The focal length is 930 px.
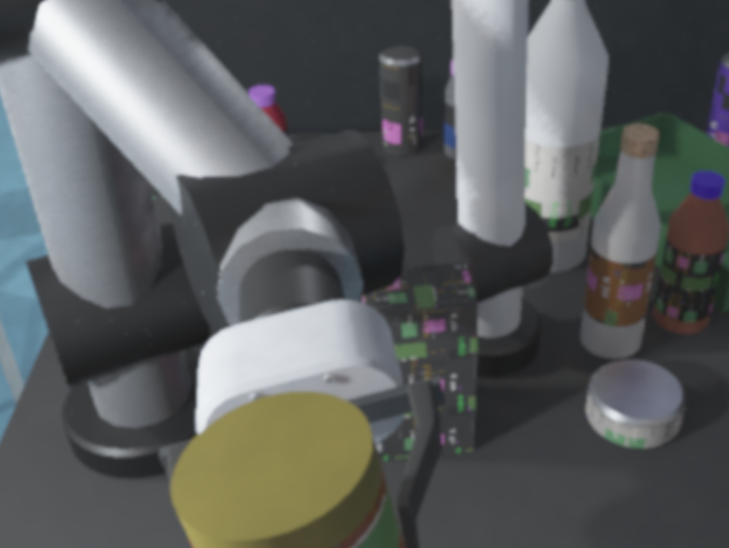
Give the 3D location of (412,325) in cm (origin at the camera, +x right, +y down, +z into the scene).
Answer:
(3.7, 4.0, 71.8)

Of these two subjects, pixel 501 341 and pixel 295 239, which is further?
pixel 501 341

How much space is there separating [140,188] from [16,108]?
101 mm

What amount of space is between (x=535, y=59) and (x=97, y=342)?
477 mm

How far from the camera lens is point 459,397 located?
76.7cm

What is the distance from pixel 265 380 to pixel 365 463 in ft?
0.42

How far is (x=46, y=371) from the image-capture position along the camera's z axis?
922 millimetres

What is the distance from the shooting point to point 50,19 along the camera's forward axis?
0.55 metres

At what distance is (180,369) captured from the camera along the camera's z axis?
80.6cm

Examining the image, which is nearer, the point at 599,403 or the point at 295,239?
the point at 295,239

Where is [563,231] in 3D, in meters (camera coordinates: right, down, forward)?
(0.213, -0.045, 0.981)

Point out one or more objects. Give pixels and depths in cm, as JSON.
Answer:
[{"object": "can", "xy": [635, 403], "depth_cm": 79.4}, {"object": "bottle", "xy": [624, 252], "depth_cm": 82.0}]

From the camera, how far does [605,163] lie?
118.7 cm

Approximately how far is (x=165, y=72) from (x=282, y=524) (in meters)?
0.34

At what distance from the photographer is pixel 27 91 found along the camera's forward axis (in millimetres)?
596

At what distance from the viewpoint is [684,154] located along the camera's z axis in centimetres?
118.5

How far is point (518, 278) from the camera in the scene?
2.728ft

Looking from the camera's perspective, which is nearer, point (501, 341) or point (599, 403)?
point (599, 403)
